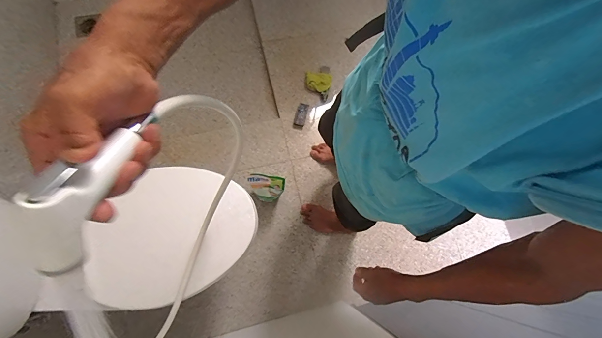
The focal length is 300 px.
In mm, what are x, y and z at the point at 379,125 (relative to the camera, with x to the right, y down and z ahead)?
(110, -61, 417)

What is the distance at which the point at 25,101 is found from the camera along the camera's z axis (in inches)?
37.06

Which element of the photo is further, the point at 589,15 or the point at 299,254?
the point at 299,254

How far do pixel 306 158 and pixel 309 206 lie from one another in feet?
0.69

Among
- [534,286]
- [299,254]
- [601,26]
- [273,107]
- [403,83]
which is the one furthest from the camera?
[273,107]

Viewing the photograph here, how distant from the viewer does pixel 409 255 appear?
4.005 ft

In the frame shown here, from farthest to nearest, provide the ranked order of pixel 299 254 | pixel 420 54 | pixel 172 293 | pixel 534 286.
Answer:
pixel 299 254 > pixel 172 293 > pixel 534 286 > pixel 420 54

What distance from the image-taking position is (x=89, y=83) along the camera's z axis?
0.20 metres

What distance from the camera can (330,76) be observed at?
143.6 cm

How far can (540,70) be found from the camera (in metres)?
0.16

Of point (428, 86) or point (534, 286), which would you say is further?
point (534, 286)

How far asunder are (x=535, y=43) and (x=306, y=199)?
1115 millimetres

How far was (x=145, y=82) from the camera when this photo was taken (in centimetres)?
25.0

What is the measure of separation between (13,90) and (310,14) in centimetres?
121.1

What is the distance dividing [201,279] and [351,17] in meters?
1.35

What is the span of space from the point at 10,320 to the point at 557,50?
3.397 feet

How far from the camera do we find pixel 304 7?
4.935 feet

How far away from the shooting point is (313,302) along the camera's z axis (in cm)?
115.4

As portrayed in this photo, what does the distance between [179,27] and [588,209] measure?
0.32m

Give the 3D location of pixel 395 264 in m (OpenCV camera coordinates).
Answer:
(0.383, 0.385, 1.213)

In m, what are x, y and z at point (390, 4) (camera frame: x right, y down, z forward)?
(0.087, -0.160, 0.292)

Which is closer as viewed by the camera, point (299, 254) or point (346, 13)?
point (299, 254)

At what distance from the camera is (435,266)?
125.4 centimetres
